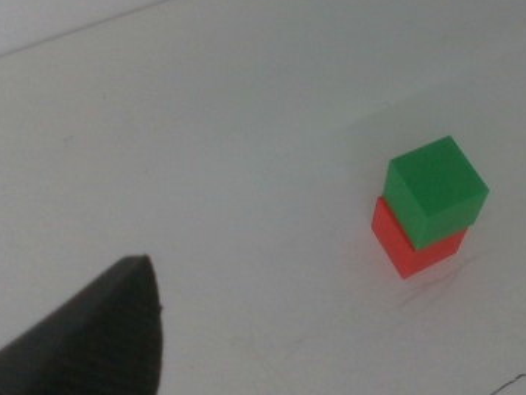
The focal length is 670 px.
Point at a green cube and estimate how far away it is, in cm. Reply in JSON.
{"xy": [436, 190], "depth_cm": 43.6}
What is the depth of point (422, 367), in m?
0.48
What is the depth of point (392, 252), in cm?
51.3
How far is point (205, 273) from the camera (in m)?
0.52
